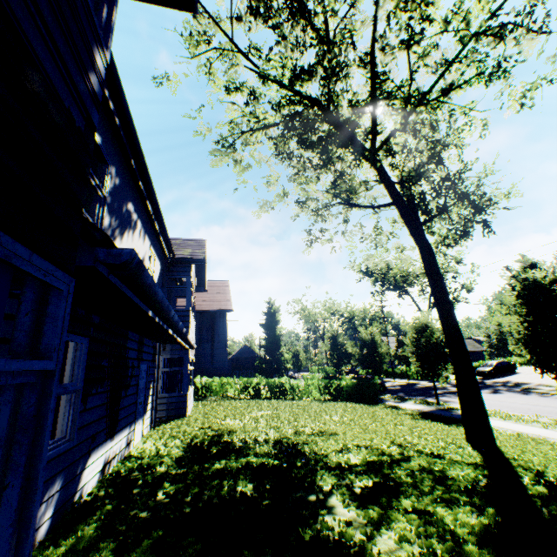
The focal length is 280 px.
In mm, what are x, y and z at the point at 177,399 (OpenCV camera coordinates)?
(-4107, 4918, 11281)

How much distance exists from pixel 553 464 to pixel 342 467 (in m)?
6.15

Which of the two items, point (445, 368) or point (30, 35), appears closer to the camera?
point (30, 35)

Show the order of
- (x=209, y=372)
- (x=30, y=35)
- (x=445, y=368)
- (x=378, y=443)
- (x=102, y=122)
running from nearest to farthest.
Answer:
(x=30, y=35), (x=102, y=122), (x=378, y=443), (x=445, y=368), (x=209, y=372)

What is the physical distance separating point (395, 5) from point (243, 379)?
20571mm

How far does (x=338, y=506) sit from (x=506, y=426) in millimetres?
13107

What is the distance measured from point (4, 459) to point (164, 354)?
11.1 m

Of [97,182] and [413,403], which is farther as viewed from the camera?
[413,403]

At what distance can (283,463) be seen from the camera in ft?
20.2

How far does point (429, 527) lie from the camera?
358 cm

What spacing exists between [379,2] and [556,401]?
24.1 meters

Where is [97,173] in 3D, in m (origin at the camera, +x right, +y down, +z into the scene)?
(-6.11, -3.53, 9.38)

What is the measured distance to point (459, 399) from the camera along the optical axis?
9977 millimetres

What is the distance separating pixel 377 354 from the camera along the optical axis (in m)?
26.2

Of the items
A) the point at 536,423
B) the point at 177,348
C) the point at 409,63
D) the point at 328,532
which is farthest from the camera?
the point at 536,423

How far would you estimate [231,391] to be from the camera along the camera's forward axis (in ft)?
68.9

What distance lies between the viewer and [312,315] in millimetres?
77500

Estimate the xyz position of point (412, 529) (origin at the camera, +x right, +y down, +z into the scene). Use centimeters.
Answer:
(179, 334, 371)

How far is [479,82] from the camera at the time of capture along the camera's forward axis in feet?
36.7

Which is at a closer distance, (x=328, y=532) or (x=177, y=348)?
(x=328, y=532)

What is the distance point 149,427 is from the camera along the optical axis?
377 inches

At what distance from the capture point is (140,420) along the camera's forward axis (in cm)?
850

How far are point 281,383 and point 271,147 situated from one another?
16.7m
